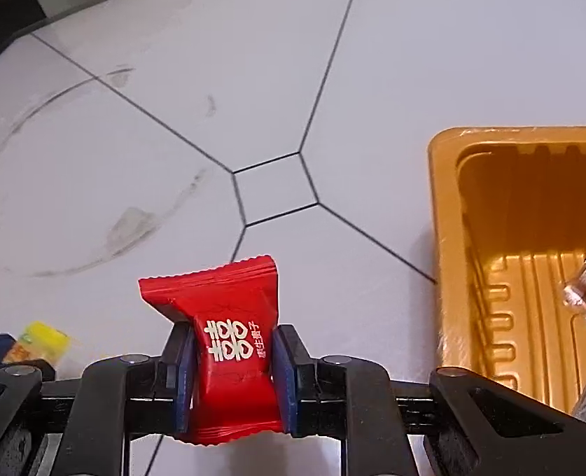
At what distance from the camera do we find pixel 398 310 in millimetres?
260

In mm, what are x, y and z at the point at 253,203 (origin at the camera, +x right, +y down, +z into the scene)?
(-24, -21, 317)

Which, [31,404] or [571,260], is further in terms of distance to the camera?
[571,260]

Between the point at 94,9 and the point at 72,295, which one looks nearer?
the point at 72,295

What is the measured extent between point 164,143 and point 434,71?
0.203 metres

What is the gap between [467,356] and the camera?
17.1cm

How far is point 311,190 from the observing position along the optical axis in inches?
12.39

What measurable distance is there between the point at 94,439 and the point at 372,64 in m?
0.357

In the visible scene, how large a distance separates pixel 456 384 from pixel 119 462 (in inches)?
2.31

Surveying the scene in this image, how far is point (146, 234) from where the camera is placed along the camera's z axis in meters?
0.317

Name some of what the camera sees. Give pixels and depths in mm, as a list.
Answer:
- orange tray (453, 229): 202 mm
- red candy (230, 343): 135 mm

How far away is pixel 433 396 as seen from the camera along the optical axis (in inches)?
3.54

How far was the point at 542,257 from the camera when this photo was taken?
0.256 metres

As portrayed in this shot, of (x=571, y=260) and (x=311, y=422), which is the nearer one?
(x=311, y=422)

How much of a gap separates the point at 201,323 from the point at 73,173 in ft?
0.903

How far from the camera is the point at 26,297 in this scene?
1.000 feet

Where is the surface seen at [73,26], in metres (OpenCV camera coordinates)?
(-0.243, -0.236, 0.515)

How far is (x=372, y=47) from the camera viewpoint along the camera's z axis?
38.6 centimetres
